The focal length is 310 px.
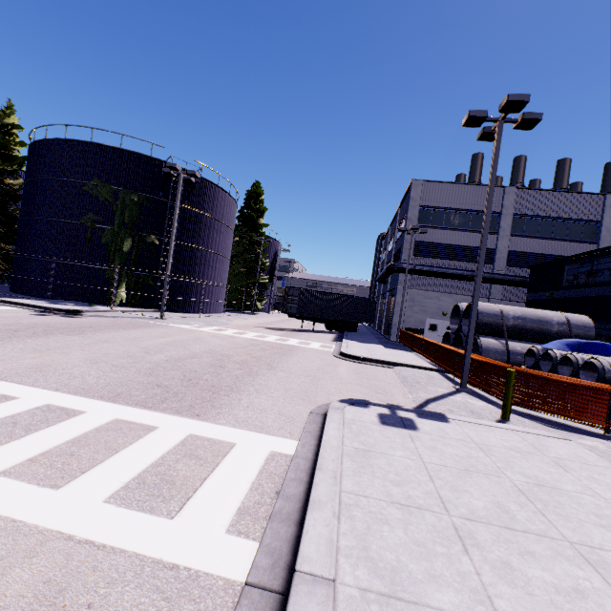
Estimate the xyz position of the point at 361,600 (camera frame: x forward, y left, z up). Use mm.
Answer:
(2318, -424, -2242)

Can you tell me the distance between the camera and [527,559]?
2.98m

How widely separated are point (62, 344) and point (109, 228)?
1657 centimetres

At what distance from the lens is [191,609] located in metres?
2.34

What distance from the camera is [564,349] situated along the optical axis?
41.0ft

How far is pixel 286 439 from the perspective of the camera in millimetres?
5449

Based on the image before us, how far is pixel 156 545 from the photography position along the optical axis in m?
2.87

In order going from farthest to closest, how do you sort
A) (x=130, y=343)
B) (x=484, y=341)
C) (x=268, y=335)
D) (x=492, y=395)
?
(x=268, y=335) > (x=484, y=341) > (x=130, y=343) > (x=492, y=395)

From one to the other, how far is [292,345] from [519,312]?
1215 cm

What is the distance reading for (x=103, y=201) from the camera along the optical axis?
23.3m

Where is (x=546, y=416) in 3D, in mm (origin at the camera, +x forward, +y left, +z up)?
(9023, -7120, -3285)

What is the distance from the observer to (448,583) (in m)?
2.58

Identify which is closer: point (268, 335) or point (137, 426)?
point (137, 426)

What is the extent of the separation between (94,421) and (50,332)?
919 cm

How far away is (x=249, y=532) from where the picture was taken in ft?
10.5

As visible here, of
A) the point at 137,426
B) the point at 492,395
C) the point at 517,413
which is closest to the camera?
the point at 137,426

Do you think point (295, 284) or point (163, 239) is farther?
point (295, 284)

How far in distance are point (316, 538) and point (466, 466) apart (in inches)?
123

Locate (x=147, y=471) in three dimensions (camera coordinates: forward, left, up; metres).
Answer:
(3.98, 2.06, -2.16)

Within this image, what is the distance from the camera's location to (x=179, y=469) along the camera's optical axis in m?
4.12

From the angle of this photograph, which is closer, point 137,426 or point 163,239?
point 137,426

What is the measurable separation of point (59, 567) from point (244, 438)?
115 inches

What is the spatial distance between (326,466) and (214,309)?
2850 cm
